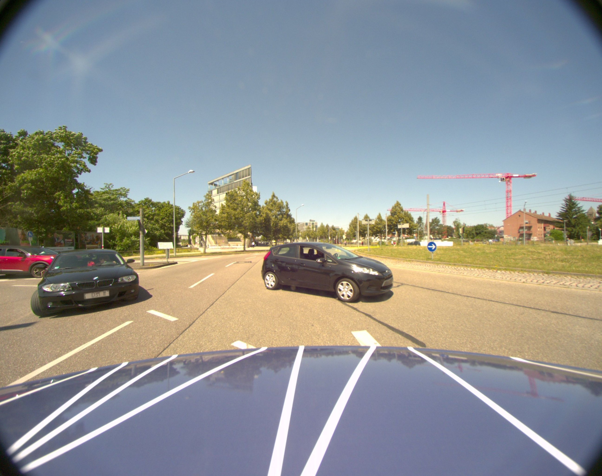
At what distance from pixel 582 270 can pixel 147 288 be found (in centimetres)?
1569

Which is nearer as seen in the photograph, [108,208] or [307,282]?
[307,282]

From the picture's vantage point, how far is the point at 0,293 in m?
7.62

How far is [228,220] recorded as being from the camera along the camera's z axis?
3627 centimetres

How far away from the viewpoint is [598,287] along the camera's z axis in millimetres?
5964

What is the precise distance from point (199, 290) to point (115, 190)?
6169cm

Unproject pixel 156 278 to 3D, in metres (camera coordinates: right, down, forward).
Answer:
(-6.95, 1.82, 10.06)

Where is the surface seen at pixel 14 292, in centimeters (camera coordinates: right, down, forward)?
(-1044, 191, 768)

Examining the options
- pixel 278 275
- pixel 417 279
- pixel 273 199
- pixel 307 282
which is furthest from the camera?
pixel 273 199

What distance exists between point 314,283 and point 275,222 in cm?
3823

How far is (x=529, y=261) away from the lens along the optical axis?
10429mm

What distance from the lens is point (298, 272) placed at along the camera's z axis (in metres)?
5.70

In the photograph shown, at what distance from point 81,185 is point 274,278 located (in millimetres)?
30068

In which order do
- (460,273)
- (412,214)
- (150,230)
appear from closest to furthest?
(460,273)
(150,230)
(412,214)

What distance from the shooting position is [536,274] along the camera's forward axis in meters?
7.56

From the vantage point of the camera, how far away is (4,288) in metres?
8.49

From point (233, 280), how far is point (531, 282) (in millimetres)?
10576

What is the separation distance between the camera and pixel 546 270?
7867mm

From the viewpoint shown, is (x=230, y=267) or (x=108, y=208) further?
(x=108, y=208)

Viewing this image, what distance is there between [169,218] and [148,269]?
68.6 m

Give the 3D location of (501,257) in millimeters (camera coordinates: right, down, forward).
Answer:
(11452, 993, 12166)

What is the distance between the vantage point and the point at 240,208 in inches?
1443

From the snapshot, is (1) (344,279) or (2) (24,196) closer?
(1) (344,279)
